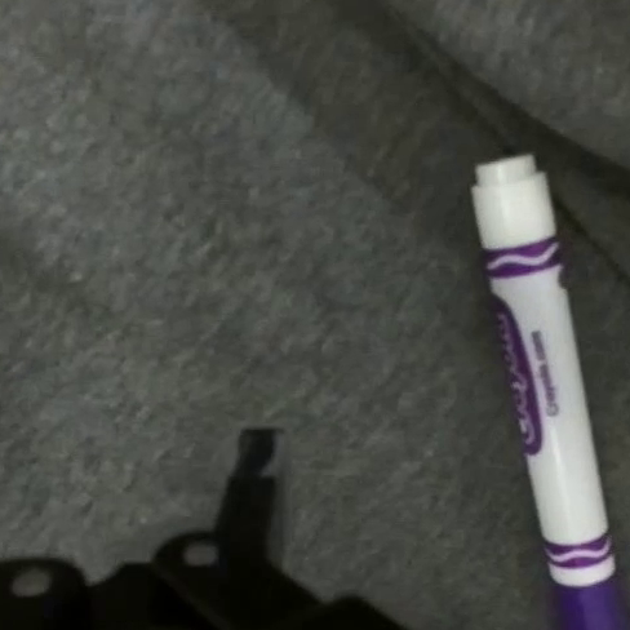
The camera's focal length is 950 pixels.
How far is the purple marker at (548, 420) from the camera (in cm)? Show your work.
True size ≈ 1.5 cm
Endpoints: (519, 426), (589, 412)
Size in the image = √((589 − 519)² + (426 − 412)²) = 71 px
Depth = focal length × true size / size in the image = 950 × 1.5 / 71 = 20.1 cm
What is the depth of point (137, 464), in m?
0.209
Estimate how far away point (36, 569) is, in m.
0.107
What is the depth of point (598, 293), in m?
0.206
